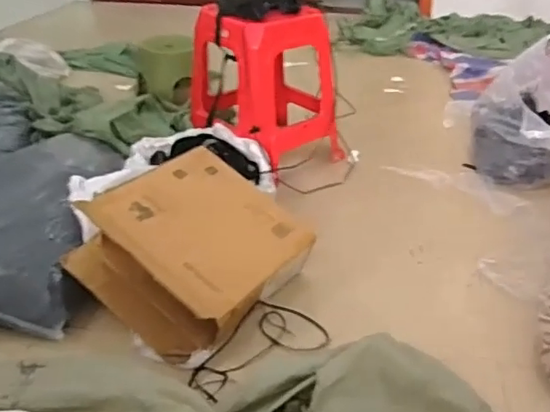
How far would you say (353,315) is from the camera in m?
1.231

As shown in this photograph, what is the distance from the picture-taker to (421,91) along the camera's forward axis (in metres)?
2.388

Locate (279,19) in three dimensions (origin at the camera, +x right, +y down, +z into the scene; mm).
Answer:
(13, -523, 1558)

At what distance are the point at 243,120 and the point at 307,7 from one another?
15.36 inches

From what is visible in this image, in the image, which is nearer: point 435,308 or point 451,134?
point 435,308

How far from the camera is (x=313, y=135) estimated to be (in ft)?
5.783

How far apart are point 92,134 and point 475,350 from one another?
1123 mm

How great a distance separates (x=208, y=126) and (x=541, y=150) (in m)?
1.017

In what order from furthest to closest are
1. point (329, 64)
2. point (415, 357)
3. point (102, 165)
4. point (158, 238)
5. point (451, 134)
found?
point (451, 134) → point (329, 64) → point (102, 165) → point (158, 238) → point (415, 357)

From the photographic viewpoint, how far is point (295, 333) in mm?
1192

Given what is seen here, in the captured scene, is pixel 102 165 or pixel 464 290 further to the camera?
pixel 102 165

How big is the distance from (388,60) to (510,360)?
1.977m

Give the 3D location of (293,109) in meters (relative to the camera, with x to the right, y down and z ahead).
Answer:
(0.074, -0.370, 2.124)

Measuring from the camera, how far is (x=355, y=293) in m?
1.277

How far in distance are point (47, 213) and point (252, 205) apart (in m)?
0.448

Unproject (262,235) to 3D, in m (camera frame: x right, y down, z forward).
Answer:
(-0.024, 0.064, 1.272)

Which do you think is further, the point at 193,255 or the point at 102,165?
the point at 102,165

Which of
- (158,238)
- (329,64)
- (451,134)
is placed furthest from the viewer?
(451,134)

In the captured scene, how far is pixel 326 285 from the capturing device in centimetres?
129.7

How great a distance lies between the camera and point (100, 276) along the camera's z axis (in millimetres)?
1251

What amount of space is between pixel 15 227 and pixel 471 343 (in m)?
1.003

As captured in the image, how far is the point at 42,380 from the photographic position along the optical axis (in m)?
0.879

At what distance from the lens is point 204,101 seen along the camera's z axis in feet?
5.831
